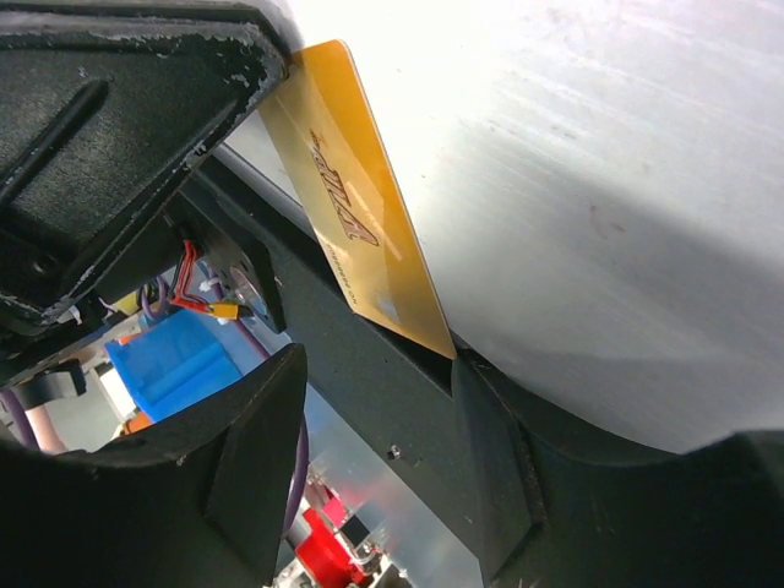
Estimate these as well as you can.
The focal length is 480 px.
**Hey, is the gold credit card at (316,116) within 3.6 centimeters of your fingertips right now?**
No

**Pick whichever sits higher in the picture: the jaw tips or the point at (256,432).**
The jaw tips

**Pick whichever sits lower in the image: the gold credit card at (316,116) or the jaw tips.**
The jaw tips

